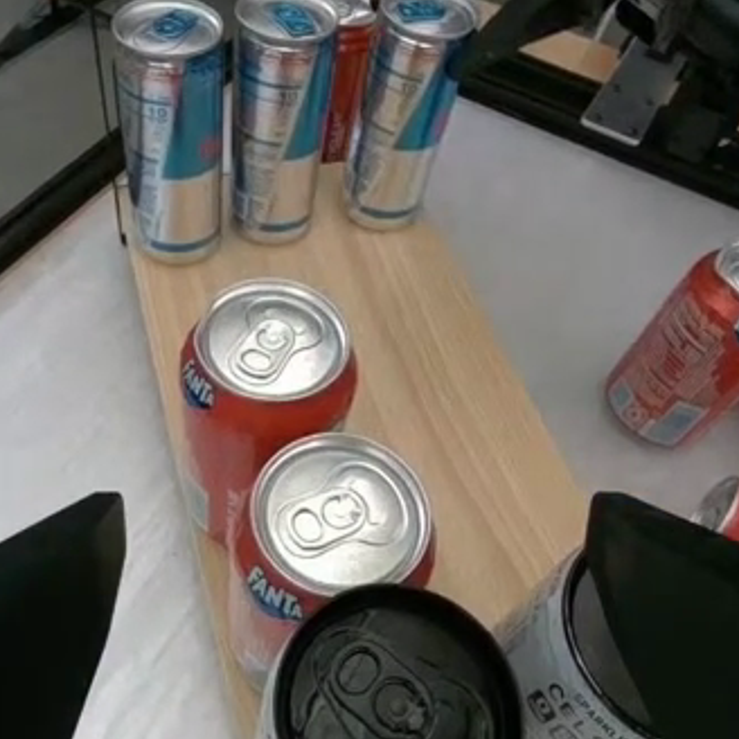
Operator: If paint floods the photo upward from the bottom, does the red can at [269, 361] stay clear of it longer than the black-topped can at [390, 717]?
Robot: yes
Operator: If this photo were rotated a quarter turn clockwise, which part would the slim blue-and-silver can at [170, 61] end up in, top or bottom?
Robot: top
Operator: Leaving out the nearer of the red can at [269, 361] and the black-topped can at [390, 717] to the camera, is the black-topped can at [390, 717] the one left?
Robot: no
Operator: From the camera's perspective, is 'to the right of the slim blue-and-silver can at [170, 61]' a wrong description of where the black-topped can at [390, 717] is?
Robot: no
Operator: Scanning the image from left to right, is the red can at [269, 361] passed before the black-topped can at [390, 717]?
Robot: yes
